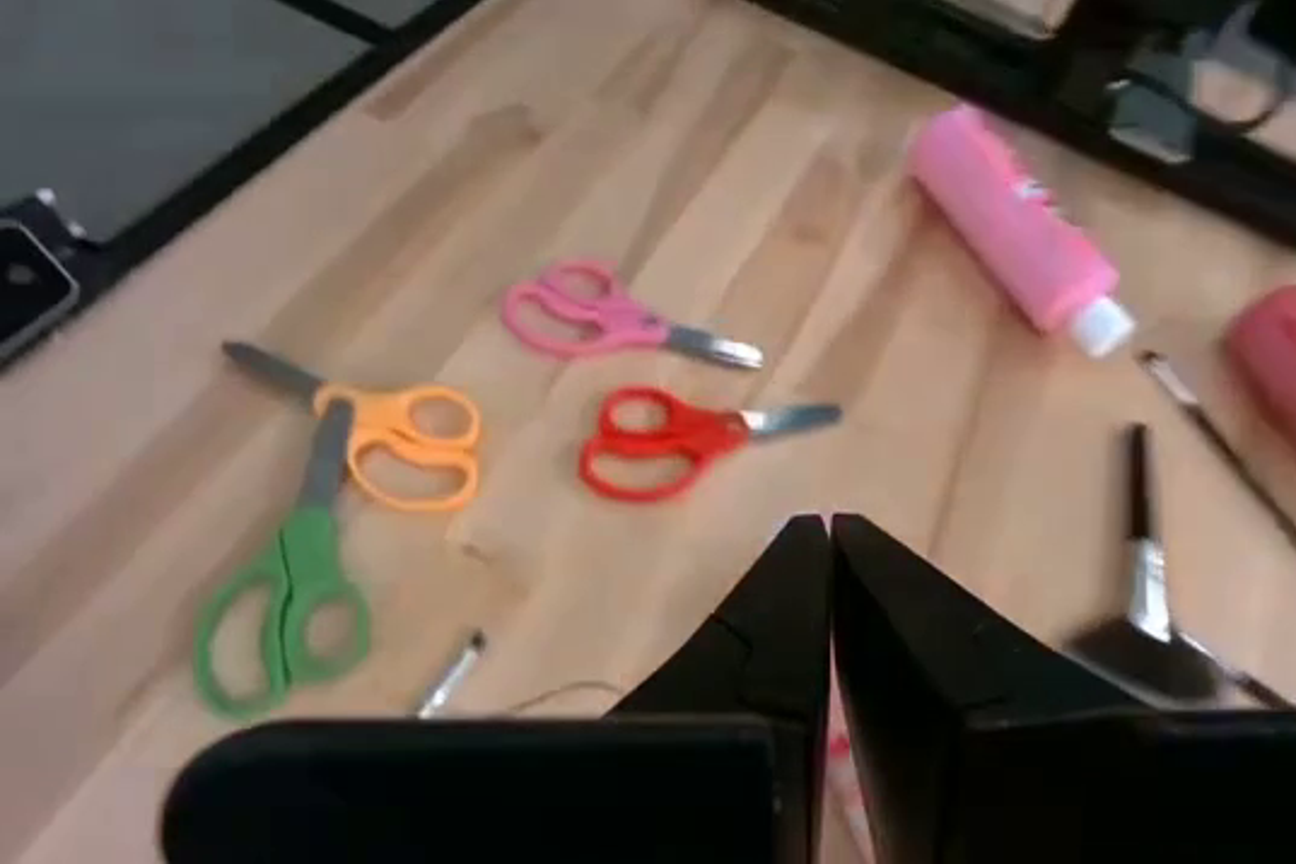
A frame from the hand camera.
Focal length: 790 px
The real-world width of the pink bottle at x=1038, y=252 is close to 0.044 meters.
The longest side of the pink bottle at x=1038, y=252 is approximately 0.165 meters.
